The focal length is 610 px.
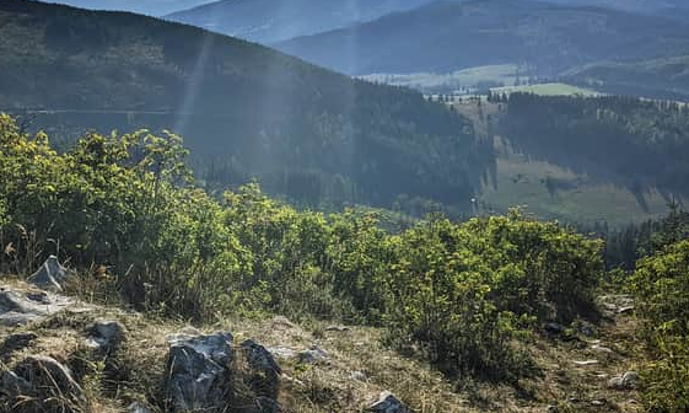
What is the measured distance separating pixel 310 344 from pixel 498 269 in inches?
192

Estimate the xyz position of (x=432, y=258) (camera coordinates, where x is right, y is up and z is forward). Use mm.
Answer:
(1513, -882, 10399)

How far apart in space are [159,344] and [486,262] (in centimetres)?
692

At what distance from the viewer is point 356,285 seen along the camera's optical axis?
527 inches

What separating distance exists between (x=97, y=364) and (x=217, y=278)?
352 cm

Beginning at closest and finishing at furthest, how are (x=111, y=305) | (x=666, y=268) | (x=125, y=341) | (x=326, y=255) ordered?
(x=125, y=341), (x=111, y=305), (x=666, y=268), (x=326, y=255)

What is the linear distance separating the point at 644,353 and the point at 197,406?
25.4ft

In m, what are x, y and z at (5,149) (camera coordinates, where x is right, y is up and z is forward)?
(-6.29, 1.08, 11.58)

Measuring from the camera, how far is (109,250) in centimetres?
928

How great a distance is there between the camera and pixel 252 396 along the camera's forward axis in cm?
644

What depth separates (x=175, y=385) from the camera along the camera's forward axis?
20.2 feet

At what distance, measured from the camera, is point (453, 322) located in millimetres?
9602

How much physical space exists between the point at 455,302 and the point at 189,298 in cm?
412

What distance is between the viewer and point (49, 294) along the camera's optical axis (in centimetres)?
769

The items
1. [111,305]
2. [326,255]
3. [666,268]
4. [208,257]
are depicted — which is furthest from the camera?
[326,255]

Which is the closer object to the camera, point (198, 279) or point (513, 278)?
point (198, 279)

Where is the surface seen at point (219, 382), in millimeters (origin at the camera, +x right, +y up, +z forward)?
(-1262, -1778, 6387)

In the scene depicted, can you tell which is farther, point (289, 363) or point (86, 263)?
point (86, 263)

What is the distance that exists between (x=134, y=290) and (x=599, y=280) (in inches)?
411

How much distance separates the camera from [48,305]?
24.1ft

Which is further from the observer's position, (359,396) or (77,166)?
(77,166)

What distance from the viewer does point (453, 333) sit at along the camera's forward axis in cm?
960

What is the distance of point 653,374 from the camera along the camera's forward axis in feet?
26.9
